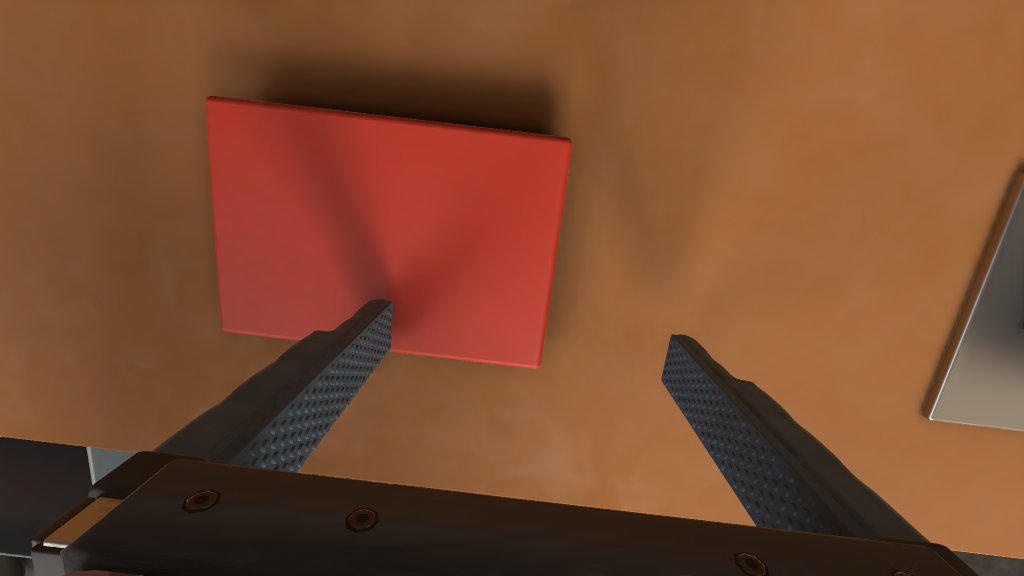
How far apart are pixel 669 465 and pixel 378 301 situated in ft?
0.614

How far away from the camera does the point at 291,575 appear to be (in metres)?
0.056

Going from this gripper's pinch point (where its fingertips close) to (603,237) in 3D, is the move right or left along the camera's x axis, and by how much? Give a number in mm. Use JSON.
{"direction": "right", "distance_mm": 38}

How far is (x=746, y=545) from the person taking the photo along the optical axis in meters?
0.070

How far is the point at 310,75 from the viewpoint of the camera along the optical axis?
0.207m

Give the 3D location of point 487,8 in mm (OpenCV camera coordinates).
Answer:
(-11, -125, 198)

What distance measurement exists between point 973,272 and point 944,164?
5.8 centimetres

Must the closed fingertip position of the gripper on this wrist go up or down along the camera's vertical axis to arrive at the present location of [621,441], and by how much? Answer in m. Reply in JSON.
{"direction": "down", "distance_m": 0.062}

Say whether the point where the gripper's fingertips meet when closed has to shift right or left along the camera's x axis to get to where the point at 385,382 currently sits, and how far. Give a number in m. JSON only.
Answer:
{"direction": "left", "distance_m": 0.079}

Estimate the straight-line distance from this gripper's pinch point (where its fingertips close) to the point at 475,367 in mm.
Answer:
49

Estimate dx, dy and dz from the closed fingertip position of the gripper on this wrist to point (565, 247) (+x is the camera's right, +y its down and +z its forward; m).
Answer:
(0.019, -0.045, 0.017)

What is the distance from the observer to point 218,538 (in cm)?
6.0

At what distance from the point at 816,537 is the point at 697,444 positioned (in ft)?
0.626

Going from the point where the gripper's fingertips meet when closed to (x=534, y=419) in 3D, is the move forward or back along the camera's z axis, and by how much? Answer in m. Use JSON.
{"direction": "forward", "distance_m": 0.042}

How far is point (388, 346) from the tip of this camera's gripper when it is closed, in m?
0.065

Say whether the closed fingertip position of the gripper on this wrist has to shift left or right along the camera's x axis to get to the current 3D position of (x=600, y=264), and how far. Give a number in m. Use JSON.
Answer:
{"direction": "right", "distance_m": 0.037}

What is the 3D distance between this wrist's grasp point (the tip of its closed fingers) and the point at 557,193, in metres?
0.069

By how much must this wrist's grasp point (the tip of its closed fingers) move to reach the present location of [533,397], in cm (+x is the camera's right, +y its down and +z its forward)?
(0.4, 3.6, 3.9)

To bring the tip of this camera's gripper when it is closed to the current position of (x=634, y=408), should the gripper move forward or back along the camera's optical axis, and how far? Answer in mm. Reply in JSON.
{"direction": "forward", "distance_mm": 39}

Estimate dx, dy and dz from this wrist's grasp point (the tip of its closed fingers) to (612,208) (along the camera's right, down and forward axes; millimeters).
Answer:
(42, -64, 11)
